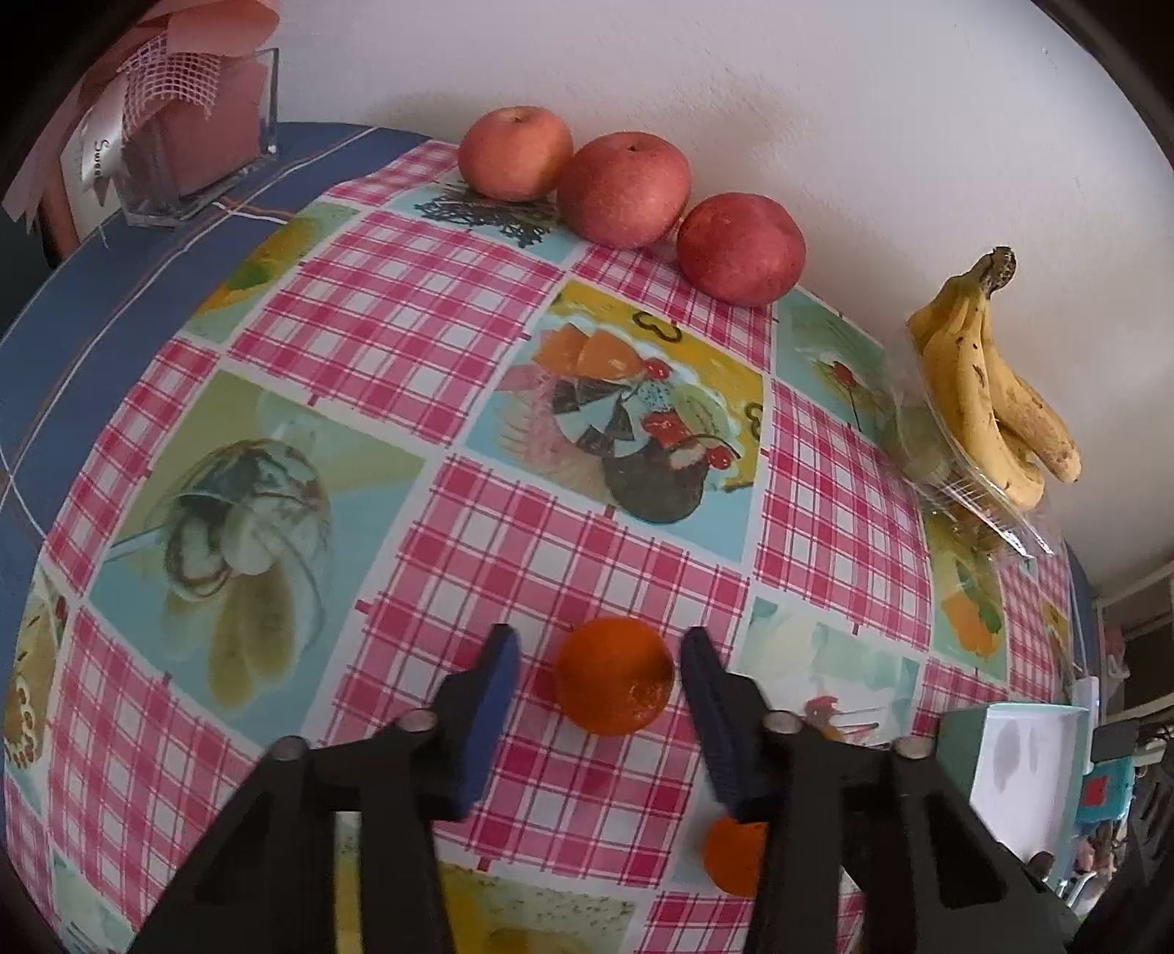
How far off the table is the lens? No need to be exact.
The camera is at 14 cm.
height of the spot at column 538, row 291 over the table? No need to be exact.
Its height is 0 cm.
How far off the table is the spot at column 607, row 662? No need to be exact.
Its height is 3 cm.
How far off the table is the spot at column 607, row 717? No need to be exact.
It's 2 cm up.
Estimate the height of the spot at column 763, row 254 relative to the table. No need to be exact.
Its height is 4 cm.
